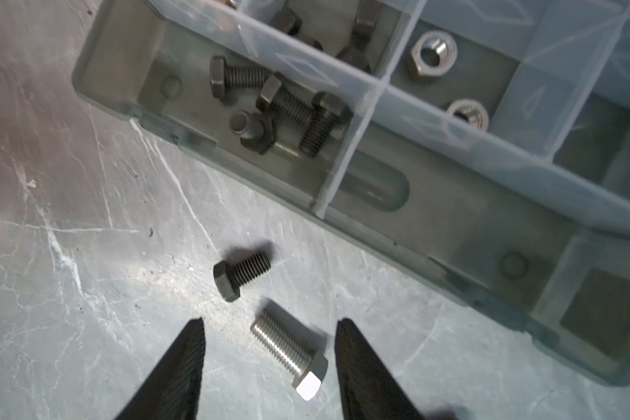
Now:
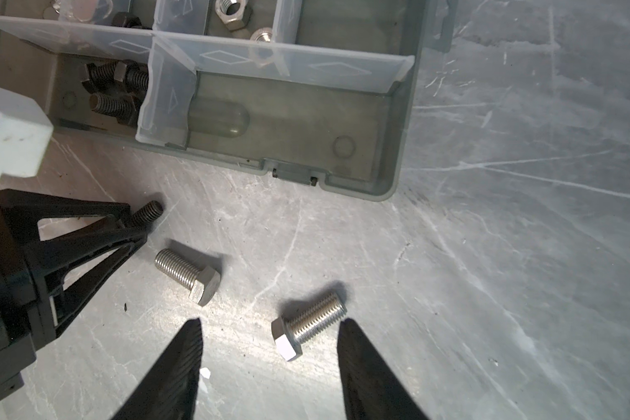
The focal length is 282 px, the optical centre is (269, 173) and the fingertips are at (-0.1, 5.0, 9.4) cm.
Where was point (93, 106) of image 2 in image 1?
[237, 127]
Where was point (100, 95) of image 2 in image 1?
[245, 113]
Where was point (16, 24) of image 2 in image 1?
out of view
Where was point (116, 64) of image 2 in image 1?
[264, 75]
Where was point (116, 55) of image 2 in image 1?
[264, 62]
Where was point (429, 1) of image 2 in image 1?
out of view
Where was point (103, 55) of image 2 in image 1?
[242, 52]
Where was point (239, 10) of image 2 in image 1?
[443, 64]
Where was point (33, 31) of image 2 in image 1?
out of view
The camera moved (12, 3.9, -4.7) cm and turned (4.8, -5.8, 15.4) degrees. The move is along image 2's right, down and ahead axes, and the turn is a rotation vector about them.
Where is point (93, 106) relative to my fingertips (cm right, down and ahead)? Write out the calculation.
In image 1: (237, 127)
Lens distortion: small
With the camera's turn undone = (237, 127) rotated by (-4.8, 5.8, -15.4) degrees = (258, 157)
Shift in x = 258 - 93 = 165 px
Pixels from centre = 258 - 269 = -11 px
Depth = (focal length × move right - pixels from centre × move ahead) / shift = (282 × 12 - (-11) × (-4.7)) / 165 = (3384 - 51.7) / 165 = 3332.3 / 165 = 20.2 cm
Right of the camera ≈ -12.6 cm
Down from the camera ≈ -4.5 cm
From the fingertips = (right, down, depth) - fingertips = (-12.6, -4.5, 20.2) - (-0.1, 5.0, 9.4) = (-12.5, -9.5, 10.8) cm
Between the fingers? no
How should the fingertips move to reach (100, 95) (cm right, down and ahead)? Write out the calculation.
In image 1: (245, 113)
Lens distortion: small
With the camera's turn undone = (245, 113) rotated by (-4.8, 5.8, -15.4) degrees = (262, 142)
Shift in x = 262 - 100 = 162 px
Pixels from centre = 262 - 269 = -7 px
Depth = (focal length × move right - pixels from centre × move ahead) / shift = (282 × 12 - (-7) × (-4.7)) / 162 = (3384 - 32.9) / 162 = 3351.1 / 162 = 20.7 cm
Right of the camera ≈ -12.5 cm
Down from the camera ≈ -5.4 cm
From the fingertips = (right, down, depth) - fingertips = (-12.5, -5.4, 20.7) - (-0.1, 5.0, 9.4) = (-12.4, -10.4, 11.3) cm
Between the fingers? no
